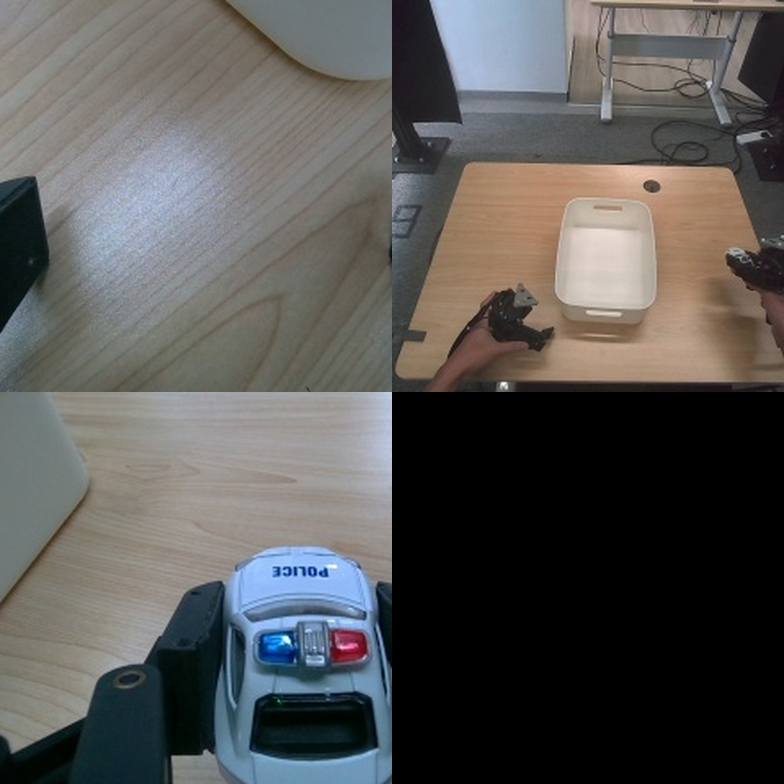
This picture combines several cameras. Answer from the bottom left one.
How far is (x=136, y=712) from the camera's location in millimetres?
62

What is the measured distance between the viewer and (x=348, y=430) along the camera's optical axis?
279 millimetres

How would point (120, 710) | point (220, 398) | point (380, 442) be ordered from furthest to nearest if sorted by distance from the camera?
1. point (220, 398)
2. point (380, 442)
3. point (120, 710)

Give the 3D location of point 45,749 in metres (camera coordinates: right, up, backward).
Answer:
(-0.024, -0.026, -0.068)

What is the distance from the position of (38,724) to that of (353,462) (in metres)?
0.249

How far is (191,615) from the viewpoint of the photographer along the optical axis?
0.086 metres

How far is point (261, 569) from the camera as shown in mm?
93

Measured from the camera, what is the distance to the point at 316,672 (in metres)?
0.075

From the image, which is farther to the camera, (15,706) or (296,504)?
(296,504)

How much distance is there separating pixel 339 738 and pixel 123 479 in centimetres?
27.0

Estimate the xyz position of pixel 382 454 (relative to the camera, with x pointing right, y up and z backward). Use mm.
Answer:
(131, 94, -256)

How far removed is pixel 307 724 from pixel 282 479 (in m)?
0.220

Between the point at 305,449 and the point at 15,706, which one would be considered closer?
the point at 15,706

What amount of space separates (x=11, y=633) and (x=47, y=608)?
2.3 centimetres

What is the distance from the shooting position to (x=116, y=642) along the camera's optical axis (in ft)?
0.725

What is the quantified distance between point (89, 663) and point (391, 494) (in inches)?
8.17

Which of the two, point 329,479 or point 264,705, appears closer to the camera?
point 264,705

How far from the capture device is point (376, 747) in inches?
2.63

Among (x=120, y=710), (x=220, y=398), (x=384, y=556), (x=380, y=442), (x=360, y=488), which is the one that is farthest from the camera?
(x=220, y=398)

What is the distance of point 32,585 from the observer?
0.859 ft

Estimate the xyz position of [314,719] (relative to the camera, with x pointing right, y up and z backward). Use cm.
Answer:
(2.3, -2.6, -7.3)

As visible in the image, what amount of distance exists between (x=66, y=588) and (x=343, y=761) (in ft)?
0.709

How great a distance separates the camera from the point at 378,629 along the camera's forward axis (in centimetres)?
8.4
